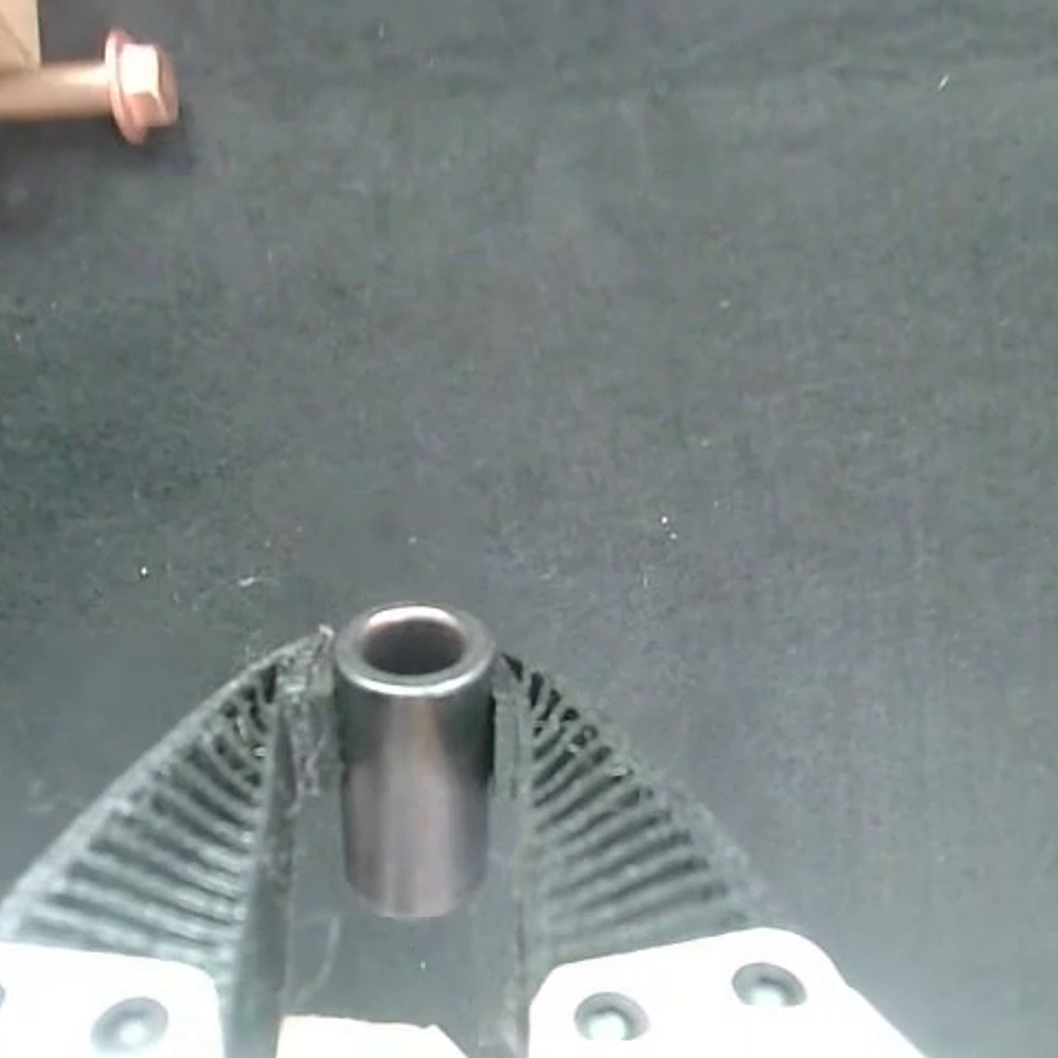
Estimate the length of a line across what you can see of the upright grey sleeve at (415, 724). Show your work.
Actual size ≈ 4.2 cm
Edge pixels: (415, 605), (415, 918)
Size in pixels = 918 − 605 = 313 px
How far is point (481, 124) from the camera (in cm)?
22.9
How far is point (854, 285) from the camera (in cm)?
23.3
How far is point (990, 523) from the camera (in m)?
0.233
